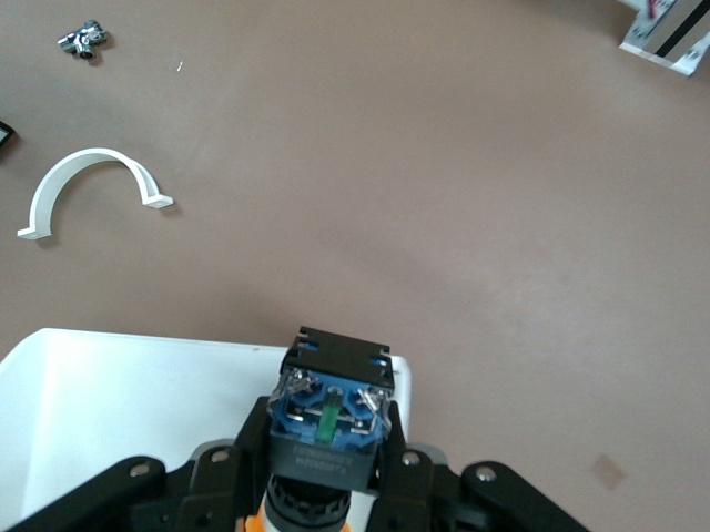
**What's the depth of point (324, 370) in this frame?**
12.9 cm

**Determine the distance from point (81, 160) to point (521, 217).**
55.0 cm

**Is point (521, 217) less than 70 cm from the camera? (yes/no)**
yes

